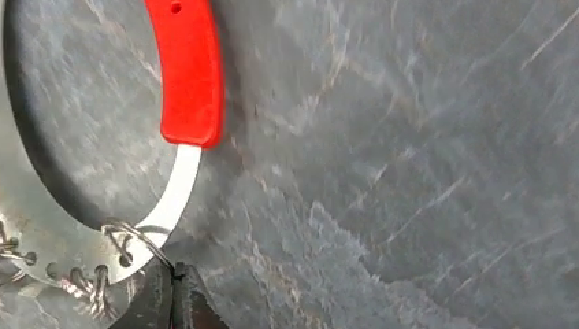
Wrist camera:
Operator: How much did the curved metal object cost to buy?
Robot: The photo can't tell us what it cost.
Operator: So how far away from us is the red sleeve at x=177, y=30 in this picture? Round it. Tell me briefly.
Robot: Seen from the camera, the red sleeve at x=177, y=30 lies at a depth of 17 cm.
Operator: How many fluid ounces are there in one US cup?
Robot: 8 fluid ounces
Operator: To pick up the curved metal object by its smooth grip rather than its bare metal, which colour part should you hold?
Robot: Red
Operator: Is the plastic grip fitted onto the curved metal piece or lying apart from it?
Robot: It is fitted onto the metal piece.
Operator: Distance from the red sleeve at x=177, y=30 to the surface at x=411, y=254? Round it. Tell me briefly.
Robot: The distance of the surface at x=411, y=254 from the red sleeve at x=177, y=30 is about 9 cm.
